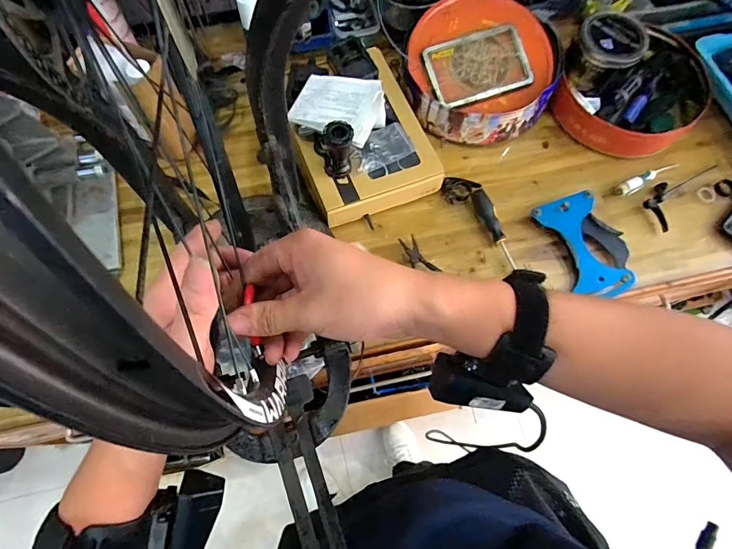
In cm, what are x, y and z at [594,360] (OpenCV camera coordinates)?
(14.4, 5.5, 26.0)

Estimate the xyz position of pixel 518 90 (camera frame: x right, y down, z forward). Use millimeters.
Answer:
(287, -346, 803)

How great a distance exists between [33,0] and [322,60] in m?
0.644

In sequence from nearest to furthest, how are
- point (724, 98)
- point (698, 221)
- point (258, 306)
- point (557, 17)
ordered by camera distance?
point (258, 306) → point (698, 221) → point (724, 98) → point (557, 17)

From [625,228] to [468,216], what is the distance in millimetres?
309

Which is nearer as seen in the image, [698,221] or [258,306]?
[258,306]

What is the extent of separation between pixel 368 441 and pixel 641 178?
1055 mm

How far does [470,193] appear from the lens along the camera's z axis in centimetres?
77.1

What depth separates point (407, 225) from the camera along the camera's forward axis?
77.2 cm

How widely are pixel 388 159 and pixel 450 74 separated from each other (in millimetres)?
218

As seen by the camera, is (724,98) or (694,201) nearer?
(694,201)

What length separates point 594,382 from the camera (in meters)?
0.267

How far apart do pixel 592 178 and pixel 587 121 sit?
0.360 ft

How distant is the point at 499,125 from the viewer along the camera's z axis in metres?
0.770

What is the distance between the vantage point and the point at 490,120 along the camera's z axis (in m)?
0.758

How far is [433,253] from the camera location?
765mm

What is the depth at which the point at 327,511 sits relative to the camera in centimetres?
27.9

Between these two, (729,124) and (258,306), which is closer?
(258,306)

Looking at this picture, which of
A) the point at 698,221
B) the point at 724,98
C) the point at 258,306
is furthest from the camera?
the point at 724,98

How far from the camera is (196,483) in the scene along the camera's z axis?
274mm

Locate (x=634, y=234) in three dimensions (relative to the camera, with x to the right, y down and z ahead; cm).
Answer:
(51.1, -7.4, 80.3)

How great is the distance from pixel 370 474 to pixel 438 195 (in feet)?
3.233

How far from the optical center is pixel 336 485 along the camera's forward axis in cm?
130.1
